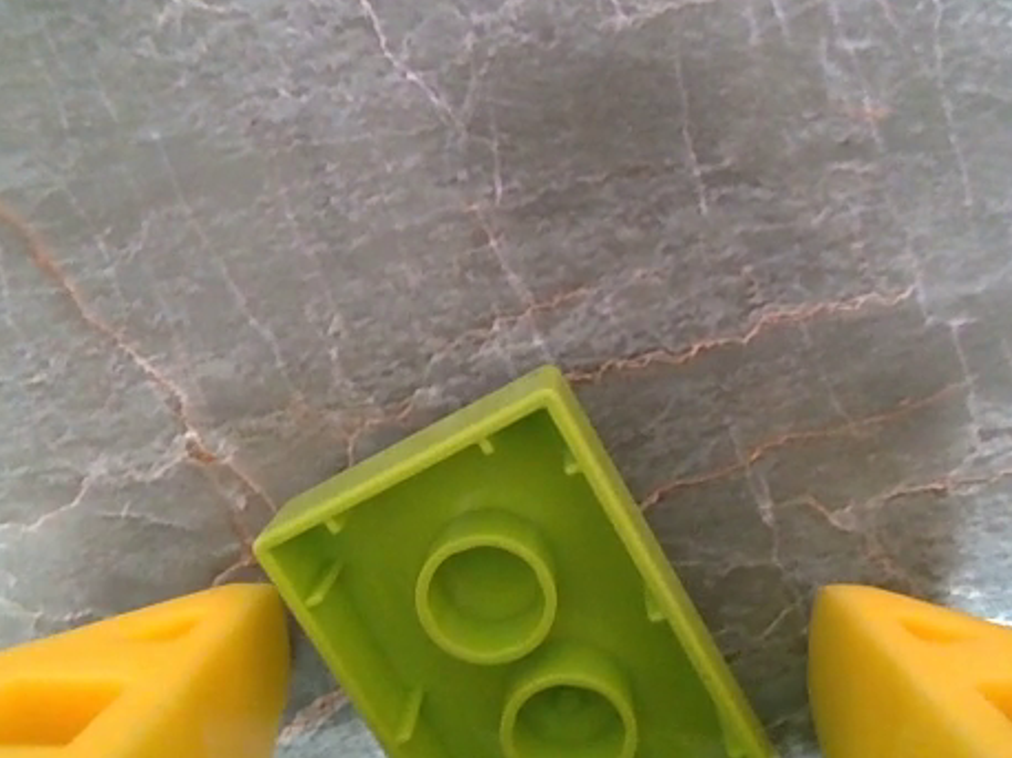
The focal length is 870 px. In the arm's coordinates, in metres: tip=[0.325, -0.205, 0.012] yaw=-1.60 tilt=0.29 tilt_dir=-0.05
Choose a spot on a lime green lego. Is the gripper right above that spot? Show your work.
Lime green lego: pixel (491, 599)
Where the gripper would land: (543, 626)
Error right in the picture: about -0.005 m
Error up in the picture: about 0.007 m
Picture right, in the arm's axes = (cos(yaw), sin(yaw)) = (cos(-1.60), sin(-1.60)) = (-0.029, -1.000)
Picture up, in the arm's axes = (-sin(yaw), cos(yaw)) = (1.000, -0.029)
Move = error right * picture right + error up * picture up = -0.005 * (-0.029, -1.000) + 0.007 * (1.000, -0.029) = (0.007, 0.005) m
Target = tip + move = (0.325, -0.205) + (0.007, 0.005) = (0.332, -0.200) m
Distance to move = sqrt(0.007^2 + 0.005^2) = 0.009 m
Lined up (within 0.02 m)? 0.009 < 0.02, so yes
